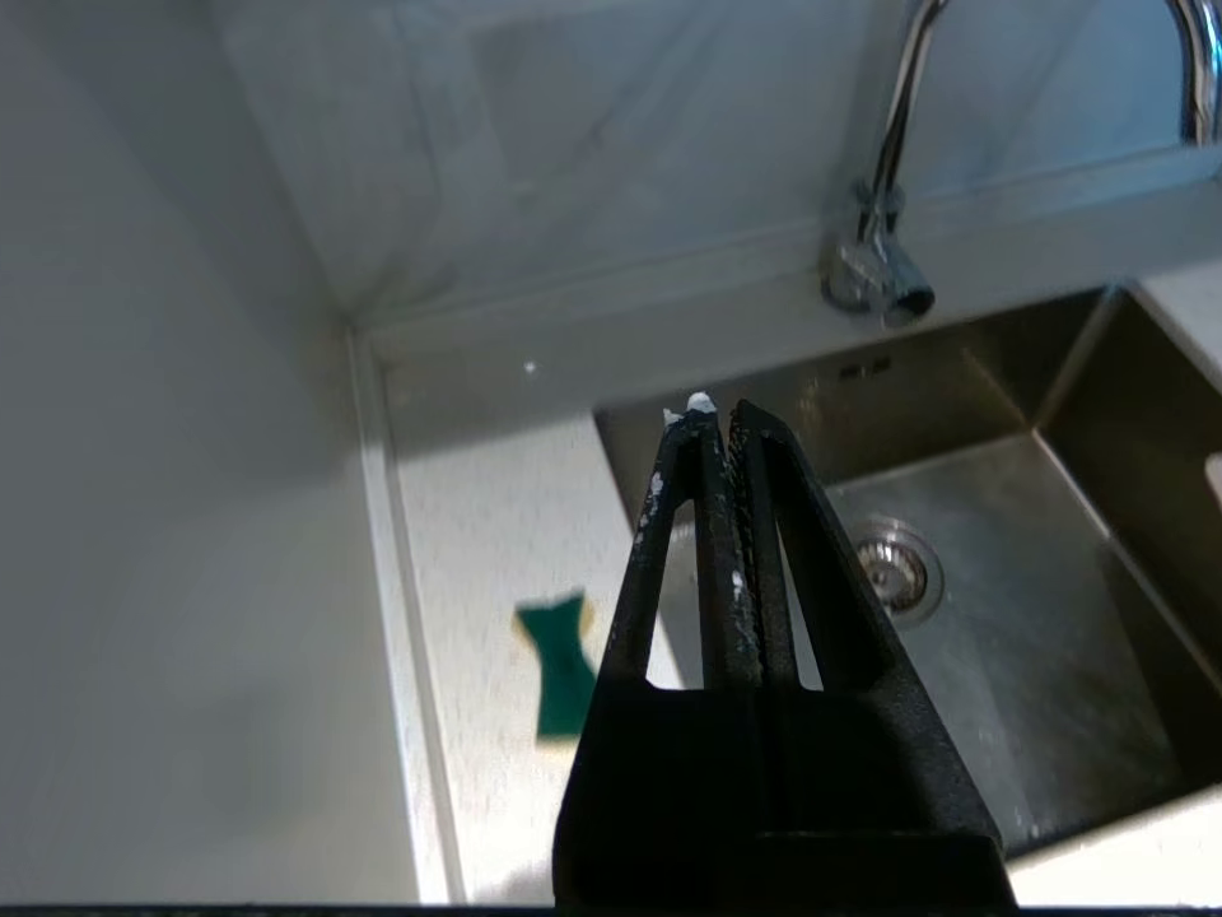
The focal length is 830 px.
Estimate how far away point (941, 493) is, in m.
0.85
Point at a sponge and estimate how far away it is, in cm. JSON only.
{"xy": [547, 622], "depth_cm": 55.3}
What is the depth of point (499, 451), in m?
0.63
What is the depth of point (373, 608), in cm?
49.0
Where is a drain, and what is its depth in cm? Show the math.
Pixel: (899, 562)
Edges: (876, 515), (927, 617)
Size in the image = sqrt((927 - 876)^2 + (617 - 515)^2) = 114 px
True size: about 11.1 cm
Depth = focal length * true size / size in the image = 830 * 11.1 / 114 = 80.8 cm
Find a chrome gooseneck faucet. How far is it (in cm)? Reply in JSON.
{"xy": [871, 271], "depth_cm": 68.8}
